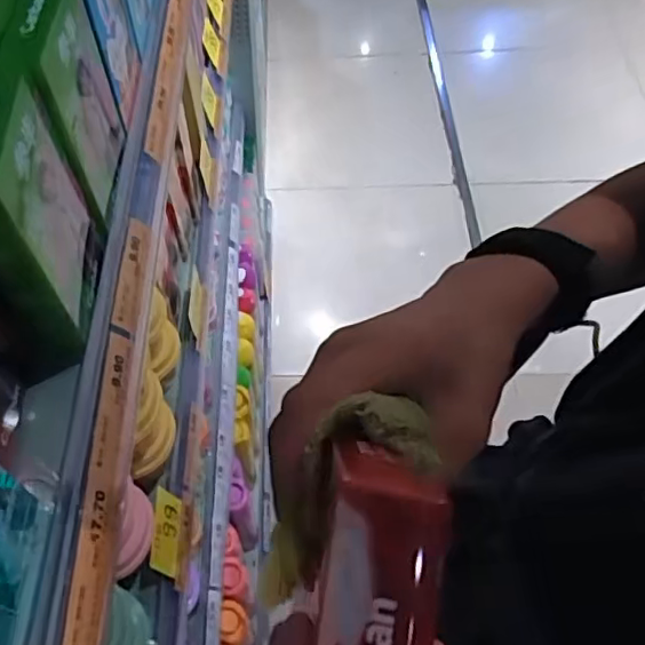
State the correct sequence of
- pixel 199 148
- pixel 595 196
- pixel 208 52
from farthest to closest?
pixel 208 52 > pixel 199 148 > pixel 595 196

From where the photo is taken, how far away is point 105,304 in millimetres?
409

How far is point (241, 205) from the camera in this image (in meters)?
1.33

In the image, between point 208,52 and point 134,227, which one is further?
point 208,52

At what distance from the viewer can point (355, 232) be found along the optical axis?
6.242ft

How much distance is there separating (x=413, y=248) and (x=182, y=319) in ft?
4.09

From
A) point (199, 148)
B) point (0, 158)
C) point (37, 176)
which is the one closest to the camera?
point (0, 158)

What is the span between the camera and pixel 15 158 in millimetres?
287

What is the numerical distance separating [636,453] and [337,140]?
191.2 centimetres

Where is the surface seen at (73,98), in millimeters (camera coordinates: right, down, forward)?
(-145, -130, 358)

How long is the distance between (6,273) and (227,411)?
2.448 feet

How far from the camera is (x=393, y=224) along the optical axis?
1927 mm

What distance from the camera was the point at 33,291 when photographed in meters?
0.33

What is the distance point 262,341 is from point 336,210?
0.61m

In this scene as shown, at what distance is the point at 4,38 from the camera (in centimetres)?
31.4

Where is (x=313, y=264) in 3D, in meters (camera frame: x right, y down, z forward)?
(-0.027, -0.166, 1.853)

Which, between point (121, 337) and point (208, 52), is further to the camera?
point (208, 52)

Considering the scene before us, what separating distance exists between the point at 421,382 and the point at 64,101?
0.25 meters

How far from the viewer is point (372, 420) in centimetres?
23.9

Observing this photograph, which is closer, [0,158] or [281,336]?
[0,158]

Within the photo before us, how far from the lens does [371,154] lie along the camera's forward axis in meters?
2.17

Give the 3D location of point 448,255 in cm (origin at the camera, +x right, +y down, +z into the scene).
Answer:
(36.3, -20.0, 195.4)

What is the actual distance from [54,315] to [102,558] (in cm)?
13.3
